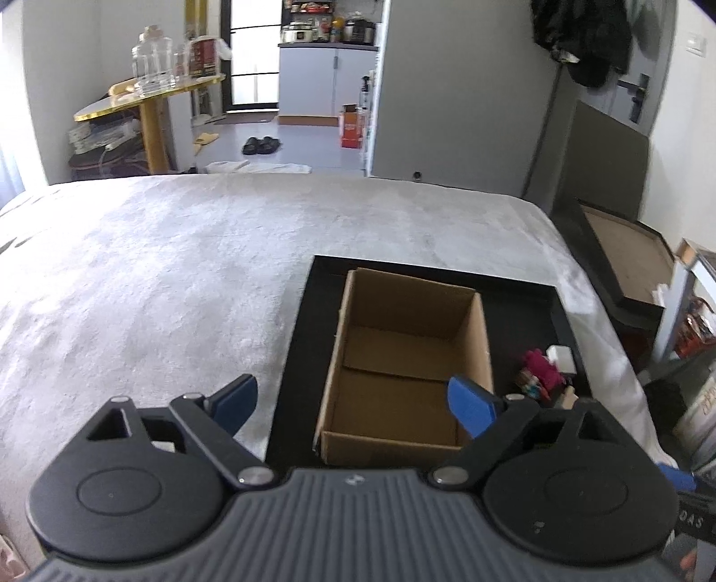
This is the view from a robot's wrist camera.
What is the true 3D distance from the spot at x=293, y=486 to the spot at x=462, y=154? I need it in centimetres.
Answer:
roughly 179.6 cm
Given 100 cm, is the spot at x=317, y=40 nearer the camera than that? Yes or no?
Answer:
no
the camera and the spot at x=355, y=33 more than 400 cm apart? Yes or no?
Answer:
no
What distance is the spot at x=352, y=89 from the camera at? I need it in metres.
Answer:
roughly 2.307 m
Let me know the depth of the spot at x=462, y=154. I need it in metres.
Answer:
roughly 1.562 m
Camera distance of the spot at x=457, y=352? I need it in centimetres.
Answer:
roughly 38.8 cm
